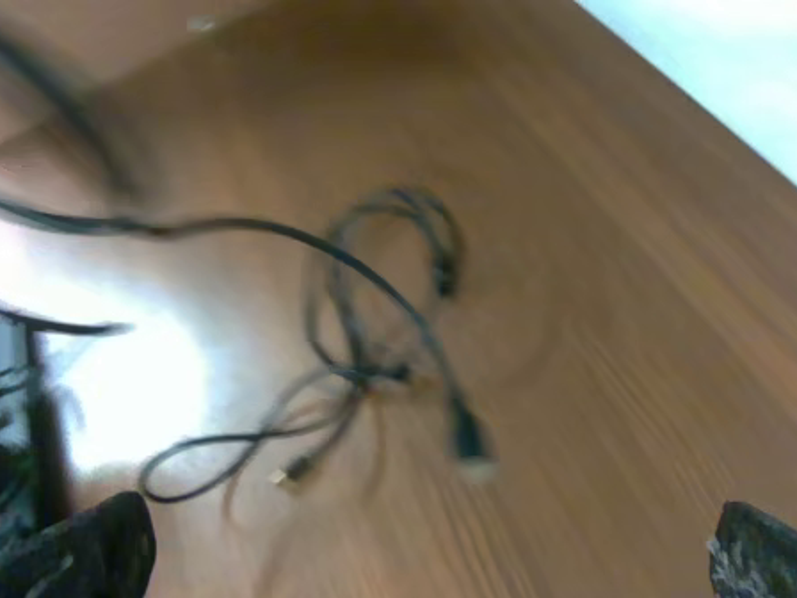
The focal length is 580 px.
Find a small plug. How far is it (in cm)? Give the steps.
Location: (475, 460)
Opposite edges: (458, 399), (483, 481)
Size in pixels = √((483 - 458)² + (481 - 399)²) = 86 px
Real size ≈ 7.1 cm
Distance from the camera = focal length × real size / size in pixels = 580 × 7.1 / 86 = 47.9 cm
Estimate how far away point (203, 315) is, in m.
0.602
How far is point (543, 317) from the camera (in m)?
0.517
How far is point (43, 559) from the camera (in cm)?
7.0
